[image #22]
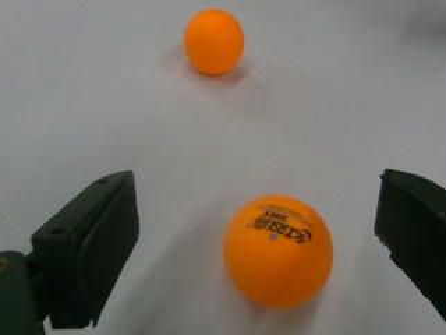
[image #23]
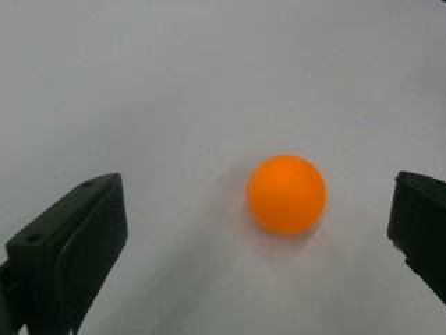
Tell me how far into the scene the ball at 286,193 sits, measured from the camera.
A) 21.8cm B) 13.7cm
B
